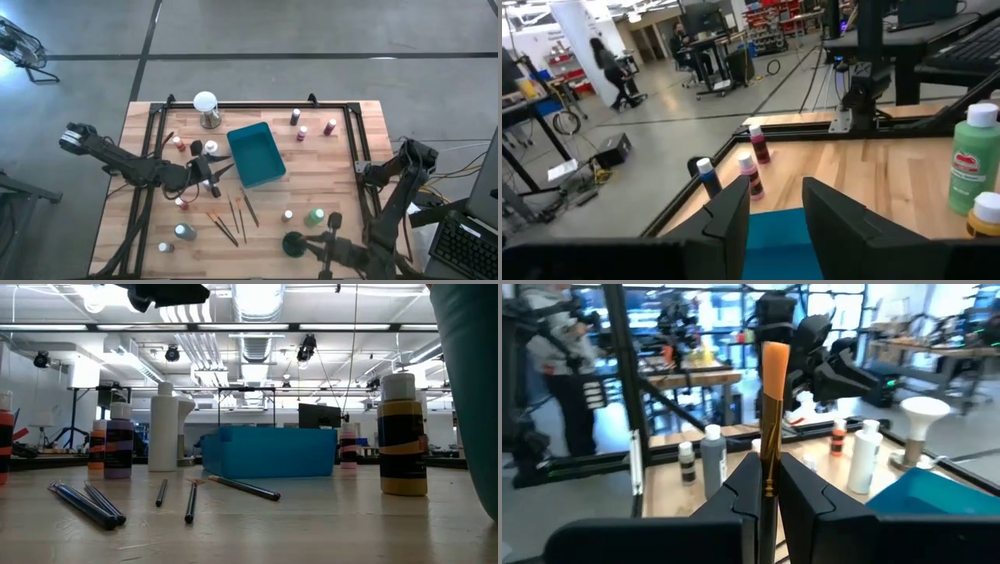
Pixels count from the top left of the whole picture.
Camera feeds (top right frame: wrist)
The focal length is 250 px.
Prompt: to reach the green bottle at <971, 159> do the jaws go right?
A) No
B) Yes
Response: B

